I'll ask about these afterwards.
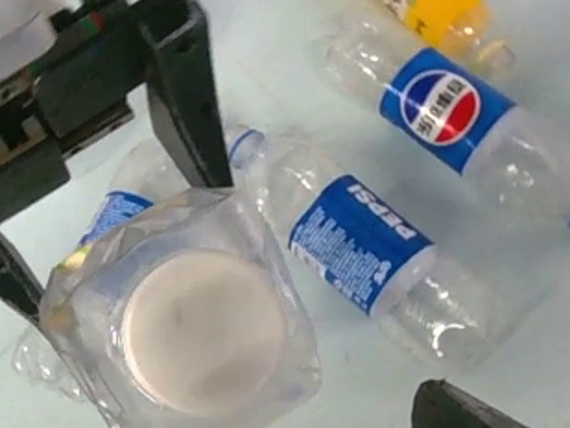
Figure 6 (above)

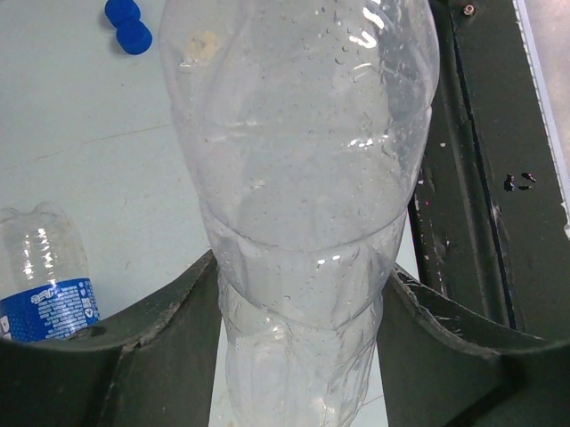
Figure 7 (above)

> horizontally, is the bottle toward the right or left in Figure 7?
Left.
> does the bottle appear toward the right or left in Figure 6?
Right.
